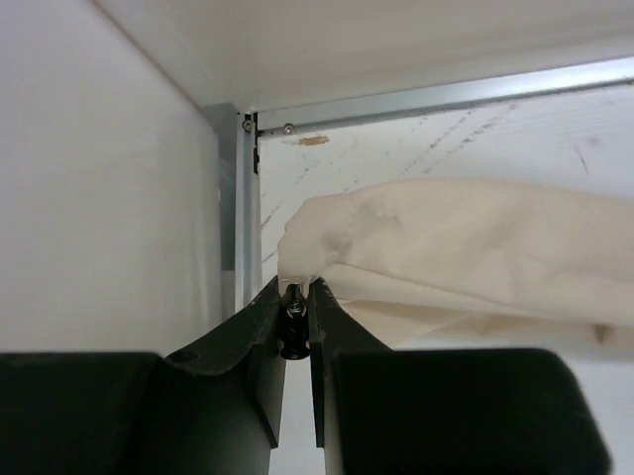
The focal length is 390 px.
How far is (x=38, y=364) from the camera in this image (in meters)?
0.033

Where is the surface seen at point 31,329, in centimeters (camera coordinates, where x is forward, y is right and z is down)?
(21.4, -15.6, 4.8)

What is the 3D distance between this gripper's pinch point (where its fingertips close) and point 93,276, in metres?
0.182

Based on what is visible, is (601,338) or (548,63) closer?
(601,338)

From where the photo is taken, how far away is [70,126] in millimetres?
255

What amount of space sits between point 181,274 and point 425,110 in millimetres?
282

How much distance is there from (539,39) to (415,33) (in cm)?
11.0

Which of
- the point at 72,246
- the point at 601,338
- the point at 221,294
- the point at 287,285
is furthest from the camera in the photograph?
the point at 221,294

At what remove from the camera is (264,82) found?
1.251 feet

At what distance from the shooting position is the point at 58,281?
23.5 centimetres

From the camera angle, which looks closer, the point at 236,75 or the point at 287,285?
the point at 287,285

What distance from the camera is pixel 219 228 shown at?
1.370ft

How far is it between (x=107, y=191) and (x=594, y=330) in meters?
0.379

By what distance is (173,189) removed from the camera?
37.0 centimetres

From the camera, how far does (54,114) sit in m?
0.244

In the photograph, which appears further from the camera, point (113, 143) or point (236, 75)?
point (236, 75)

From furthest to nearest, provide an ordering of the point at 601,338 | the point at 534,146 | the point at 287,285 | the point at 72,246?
the point at 534,146 → the point at 601,338 → the point at 72,246 → the point at 287,285

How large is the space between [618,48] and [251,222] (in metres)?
0.365

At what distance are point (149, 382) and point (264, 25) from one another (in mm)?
328

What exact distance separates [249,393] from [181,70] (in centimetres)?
36.5

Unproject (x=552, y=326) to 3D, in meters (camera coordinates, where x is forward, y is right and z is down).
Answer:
(0.293, 0.186, 0.064)

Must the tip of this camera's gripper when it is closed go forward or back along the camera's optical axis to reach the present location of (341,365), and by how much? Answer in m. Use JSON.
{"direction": "back", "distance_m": 0.112}

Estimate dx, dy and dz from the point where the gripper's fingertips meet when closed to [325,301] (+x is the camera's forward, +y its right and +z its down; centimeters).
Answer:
(-3.7, 0.9, 0.0)

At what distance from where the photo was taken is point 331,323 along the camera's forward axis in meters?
0.095

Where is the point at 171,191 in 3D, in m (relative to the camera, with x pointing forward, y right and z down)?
(0.366, -0.131, -0.049)

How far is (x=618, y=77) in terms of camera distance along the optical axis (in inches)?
13.07

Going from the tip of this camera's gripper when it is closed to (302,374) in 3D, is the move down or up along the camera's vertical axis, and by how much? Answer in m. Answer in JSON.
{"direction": "down", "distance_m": 0.102}
